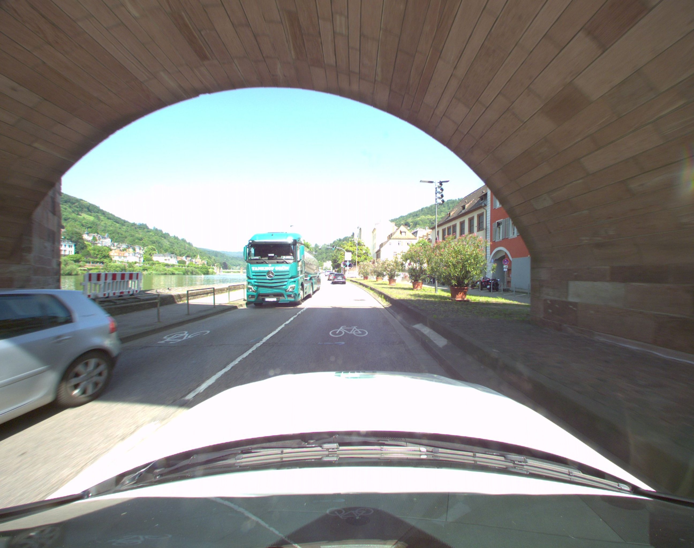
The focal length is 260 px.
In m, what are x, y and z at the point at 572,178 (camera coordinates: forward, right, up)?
(3.91, 3.32, 1.40)

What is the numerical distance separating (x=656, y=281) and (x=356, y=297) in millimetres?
13996

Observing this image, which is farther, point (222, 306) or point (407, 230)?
point (407, 230)

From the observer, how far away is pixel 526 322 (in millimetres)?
5998

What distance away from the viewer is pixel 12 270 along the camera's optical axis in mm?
5899

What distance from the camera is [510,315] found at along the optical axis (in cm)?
742

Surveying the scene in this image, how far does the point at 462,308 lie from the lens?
8.59 m

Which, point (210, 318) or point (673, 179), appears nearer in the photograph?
point (673, 179)

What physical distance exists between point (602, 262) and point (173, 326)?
33.8 feet

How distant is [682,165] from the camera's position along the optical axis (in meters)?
2.75

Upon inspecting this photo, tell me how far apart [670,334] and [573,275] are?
5.27 ft

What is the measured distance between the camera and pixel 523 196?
16.2 feet

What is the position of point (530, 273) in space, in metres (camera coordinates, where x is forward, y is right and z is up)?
(5.71, 3.92, -0.02)

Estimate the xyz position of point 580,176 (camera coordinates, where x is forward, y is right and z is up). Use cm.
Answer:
(377, 333, 138)

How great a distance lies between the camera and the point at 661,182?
2.99 metres

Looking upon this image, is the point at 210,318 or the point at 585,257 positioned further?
the point at 210,318

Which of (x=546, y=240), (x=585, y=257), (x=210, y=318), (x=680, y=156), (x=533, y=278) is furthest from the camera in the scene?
(x=210, y=318)

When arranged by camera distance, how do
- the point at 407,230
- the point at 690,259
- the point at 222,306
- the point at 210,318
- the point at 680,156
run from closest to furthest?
the point at 680,156 → the point at 690,259 → the point at 210,318 → the point at 222,306 → the point at 407,230

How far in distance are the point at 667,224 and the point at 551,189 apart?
1.51m

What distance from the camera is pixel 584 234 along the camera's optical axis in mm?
4220

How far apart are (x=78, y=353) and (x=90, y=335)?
0.79ft

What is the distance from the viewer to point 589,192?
378 centimetres

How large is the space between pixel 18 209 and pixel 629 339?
37.5ft
